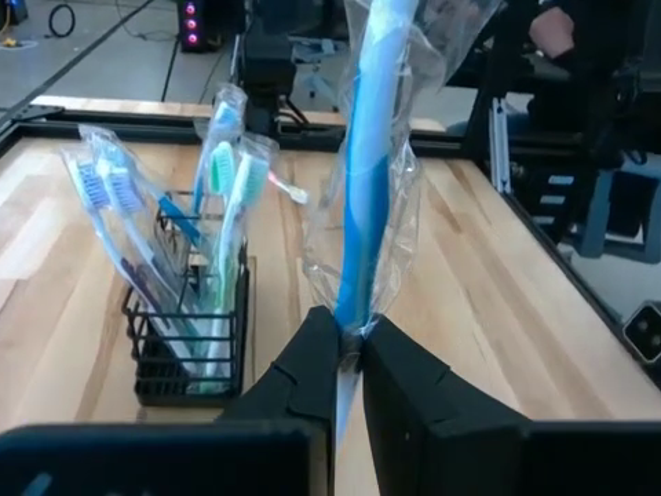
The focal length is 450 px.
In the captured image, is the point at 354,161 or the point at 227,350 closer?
the point at 354,161

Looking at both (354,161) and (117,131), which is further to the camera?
(117,131)

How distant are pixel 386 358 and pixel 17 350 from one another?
1.398ft

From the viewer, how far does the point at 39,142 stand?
0.70m

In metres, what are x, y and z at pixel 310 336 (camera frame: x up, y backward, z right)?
(-0.018, -0.088, -0.004)

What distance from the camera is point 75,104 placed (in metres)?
0.78

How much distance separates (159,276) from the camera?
29.6 centimetres

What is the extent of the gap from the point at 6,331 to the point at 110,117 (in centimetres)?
45.2

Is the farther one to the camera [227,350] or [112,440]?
[227,350]

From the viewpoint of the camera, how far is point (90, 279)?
46.4 cm

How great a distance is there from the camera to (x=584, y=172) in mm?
856

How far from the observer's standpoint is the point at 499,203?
2.376 ft

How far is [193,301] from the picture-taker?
0.32m

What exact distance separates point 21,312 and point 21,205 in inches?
8.13

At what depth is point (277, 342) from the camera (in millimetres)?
443

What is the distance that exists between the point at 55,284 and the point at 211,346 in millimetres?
233

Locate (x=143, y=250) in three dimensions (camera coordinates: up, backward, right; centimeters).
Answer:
(-0.1, -28.3, -12.2)
